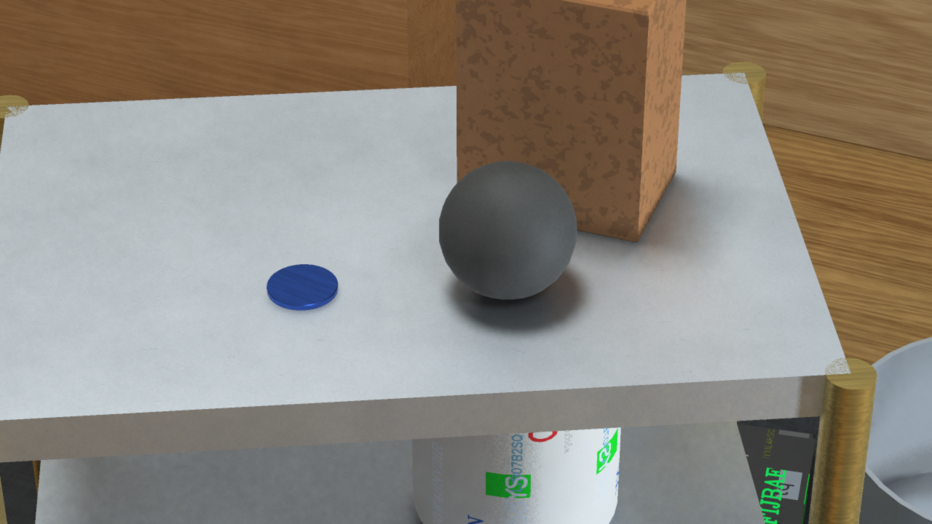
the depth at the coin located at [302, 287]? 29.4 inches
what depth is the spot at [332, 4] at 82.7 inches
At what distance from the camera does the ball located at [507, 230] appear? 28.2 inches
Camera-to-spot at [191, 254] range? 30.1 inches
